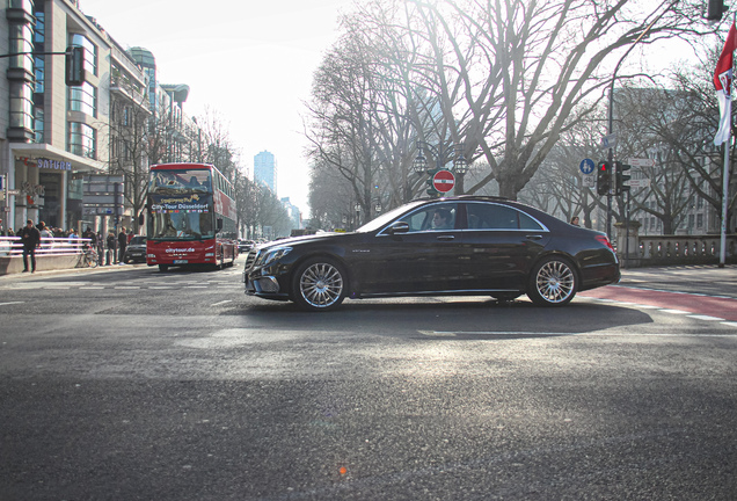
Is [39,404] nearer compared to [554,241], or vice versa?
[39,404]

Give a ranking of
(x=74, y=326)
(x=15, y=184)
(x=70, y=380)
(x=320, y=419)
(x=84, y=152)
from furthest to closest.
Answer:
(x=84, y=152), (x=15, y=184), (x=74, y=326), (x=70, y=380), (x=320, y=419)

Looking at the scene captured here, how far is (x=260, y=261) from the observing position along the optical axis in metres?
8.96

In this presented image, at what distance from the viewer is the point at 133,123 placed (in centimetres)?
4412

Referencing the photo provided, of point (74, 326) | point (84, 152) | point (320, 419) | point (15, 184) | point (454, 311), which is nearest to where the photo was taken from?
point (320, 419)

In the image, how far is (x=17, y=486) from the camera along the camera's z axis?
255 cm

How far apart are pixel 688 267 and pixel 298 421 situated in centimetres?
2734

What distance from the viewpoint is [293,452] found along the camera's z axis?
2.93 m

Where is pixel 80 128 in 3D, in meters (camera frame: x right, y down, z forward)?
(-20.15, -8.56, 45.56)

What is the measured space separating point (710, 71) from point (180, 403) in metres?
35.9

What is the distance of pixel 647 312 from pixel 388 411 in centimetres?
649

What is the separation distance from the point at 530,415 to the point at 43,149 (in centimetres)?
4076

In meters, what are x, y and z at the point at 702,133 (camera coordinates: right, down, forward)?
(18.82, -6.56, 36.66)

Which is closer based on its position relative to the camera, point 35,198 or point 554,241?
point 554,241

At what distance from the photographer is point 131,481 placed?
8.55 ft

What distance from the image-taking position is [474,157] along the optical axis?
34.5 m

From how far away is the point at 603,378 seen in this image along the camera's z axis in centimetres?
446

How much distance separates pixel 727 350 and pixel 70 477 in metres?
5.24

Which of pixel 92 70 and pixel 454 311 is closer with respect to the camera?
pixel 454 311

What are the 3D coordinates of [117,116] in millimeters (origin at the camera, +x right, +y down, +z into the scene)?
(-20856, -11127, 54125)

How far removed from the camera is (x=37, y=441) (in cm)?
308

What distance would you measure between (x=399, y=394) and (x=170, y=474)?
162 centimetres

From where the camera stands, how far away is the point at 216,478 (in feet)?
8.66
